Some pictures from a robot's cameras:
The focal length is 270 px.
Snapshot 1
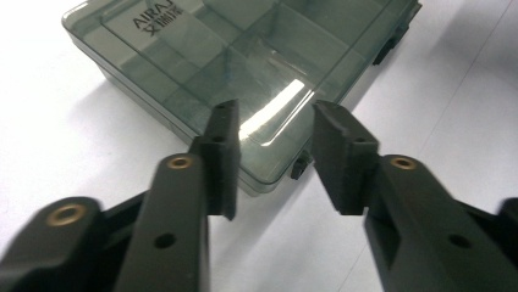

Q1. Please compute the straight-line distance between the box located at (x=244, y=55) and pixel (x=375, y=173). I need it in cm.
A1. 9.6 cm.

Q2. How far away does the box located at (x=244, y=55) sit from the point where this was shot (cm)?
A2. 14.4 cm.

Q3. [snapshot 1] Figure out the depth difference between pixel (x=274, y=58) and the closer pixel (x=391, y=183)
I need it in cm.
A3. 7.6 cm.

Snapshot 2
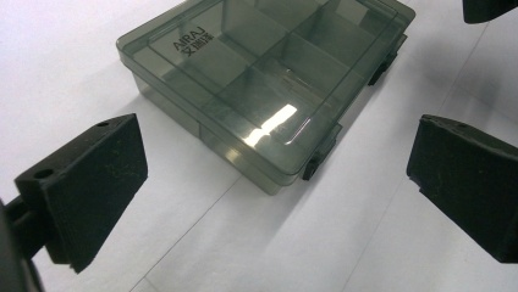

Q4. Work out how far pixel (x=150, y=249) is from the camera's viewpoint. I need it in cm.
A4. 15.0 cm.

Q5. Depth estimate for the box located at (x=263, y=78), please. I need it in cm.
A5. 16.9 cm.

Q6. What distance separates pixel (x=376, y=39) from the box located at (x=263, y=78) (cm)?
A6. 9.9 cm.

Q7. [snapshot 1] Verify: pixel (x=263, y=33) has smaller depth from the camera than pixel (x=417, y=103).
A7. Yes.

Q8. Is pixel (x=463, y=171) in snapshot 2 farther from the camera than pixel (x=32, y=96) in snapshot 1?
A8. No.

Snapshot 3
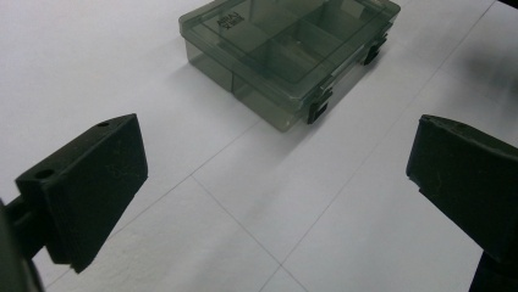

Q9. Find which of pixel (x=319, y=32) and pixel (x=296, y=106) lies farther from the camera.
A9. Pixel (x=319, y=32).

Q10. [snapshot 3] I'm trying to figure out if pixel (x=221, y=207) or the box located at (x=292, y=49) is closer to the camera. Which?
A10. Pixel (x=221, y=207).

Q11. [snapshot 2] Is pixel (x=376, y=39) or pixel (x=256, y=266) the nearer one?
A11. Pixel (x=256, y=266).

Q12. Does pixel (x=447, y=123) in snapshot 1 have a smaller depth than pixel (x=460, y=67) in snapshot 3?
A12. Yes.

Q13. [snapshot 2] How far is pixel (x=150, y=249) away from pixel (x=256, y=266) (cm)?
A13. 6.2 cm.

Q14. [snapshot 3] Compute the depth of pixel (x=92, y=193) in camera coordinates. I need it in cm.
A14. 6.6 cm.

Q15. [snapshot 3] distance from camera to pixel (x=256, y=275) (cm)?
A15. 17.3 cm.

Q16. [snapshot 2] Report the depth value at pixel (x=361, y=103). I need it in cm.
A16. 23.0 cm.

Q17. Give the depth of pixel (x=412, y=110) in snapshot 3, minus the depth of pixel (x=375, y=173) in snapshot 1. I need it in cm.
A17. 19.4 cm.

